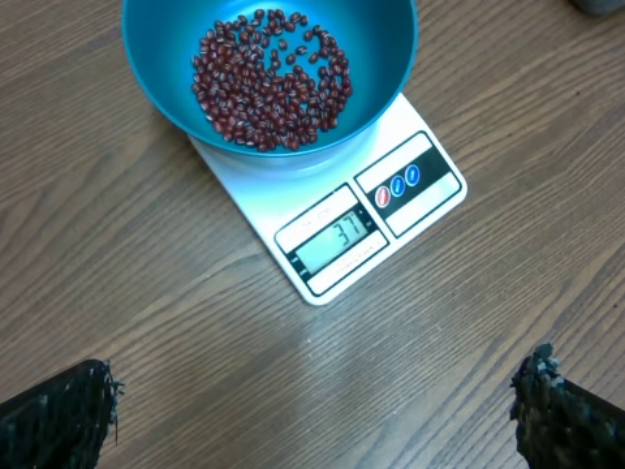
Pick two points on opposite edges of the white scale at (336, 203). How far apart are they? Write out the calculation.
True size ≈ 15.1 cm
Opposite edges: (252, 225), (415, 110)
Size in pixels = √((415 − 252)² + (225 − 110)²) = 199 px
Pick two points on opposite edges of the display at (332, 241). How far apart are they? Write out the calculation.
True size ≈ 5.1 cm
Opposite edges: (304, 262), (360, 221)
Size in pixels = √((360 − 304)² + (262 − 221)²) = 69 px
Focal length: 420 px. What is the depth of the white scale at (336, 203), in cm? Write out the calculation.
Distance from the camera = focal length × true size ÷ size in pixels = 420 × 15.1 ÷ 199 = 31.9 cm
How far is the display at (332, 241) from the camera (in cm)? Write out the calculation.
Distance from the camera = focal length × true size ÷ size in pixels = 420 × 5.1 ÷ 69 = 31.0 cm
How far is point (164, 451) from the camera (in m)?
0.287
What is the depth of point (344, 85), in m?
0.298
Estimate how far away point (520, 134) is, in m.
0.351
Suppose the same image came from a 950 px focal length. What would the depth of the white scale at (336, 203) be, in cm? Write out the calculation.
Distance from the camera = focal length × true size ÷ size in pixels = 950 × 15.1 ÷ 199 = 72.1 cm
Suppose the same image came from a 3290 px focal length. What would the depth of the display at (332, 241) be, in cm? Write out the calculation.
Distance from the camera = focal length × true size ÷ size in pixels = 3290 × 5.1 ÷ 69 = 243.2 cm
